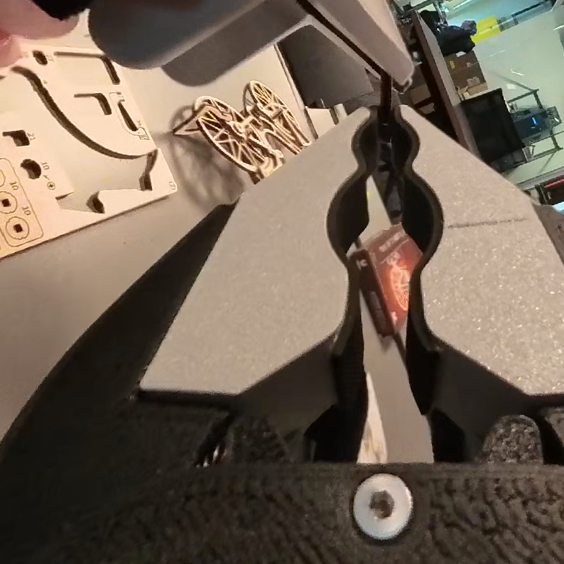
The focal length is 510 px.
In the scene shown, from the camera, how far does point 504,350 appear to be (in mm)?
69

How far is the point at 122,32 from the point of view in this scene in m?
0.12

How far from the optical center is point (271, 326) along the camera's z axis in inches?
3.10

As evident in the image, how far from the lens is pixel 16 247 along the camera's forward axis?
228 mm

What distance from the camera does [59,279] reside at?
0.800 ft

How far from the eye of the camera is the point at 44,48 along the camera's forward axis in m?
0.26
